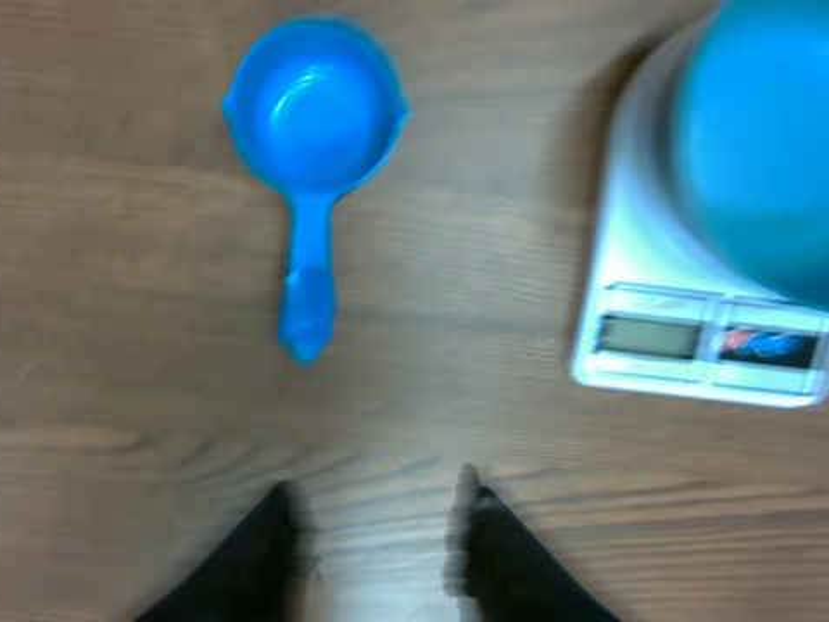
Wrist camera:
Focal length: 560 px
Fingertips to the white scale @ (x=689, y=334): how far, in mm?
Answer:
298
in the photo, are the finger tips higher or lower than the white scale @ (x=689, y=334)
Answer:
lower
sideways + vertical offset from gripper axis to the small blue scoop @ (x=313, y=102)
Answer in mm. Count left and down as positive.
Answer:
45, -38
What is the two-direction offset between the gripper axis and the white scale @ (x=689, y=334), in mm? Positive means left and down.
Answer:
-178, 86
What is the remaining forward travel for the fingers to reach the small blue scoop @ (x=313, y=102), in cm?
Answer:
27
